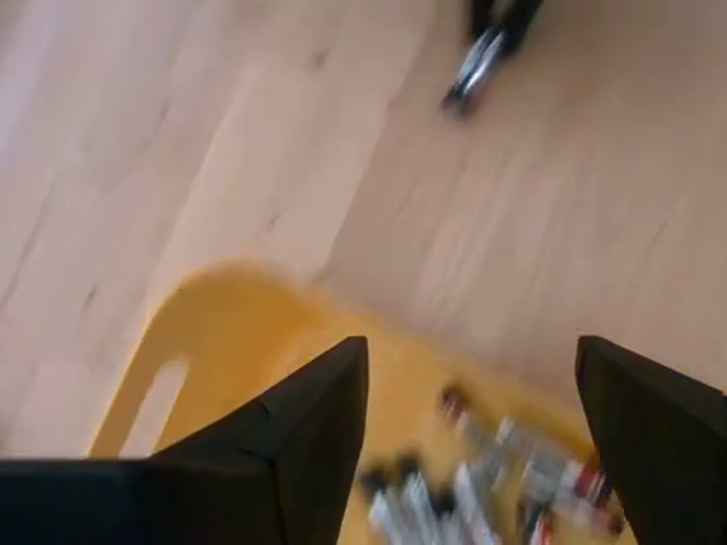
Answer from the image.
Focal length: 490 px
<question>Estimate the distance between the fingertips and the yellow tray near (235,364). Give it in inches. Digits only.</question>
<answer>5.8</answer>
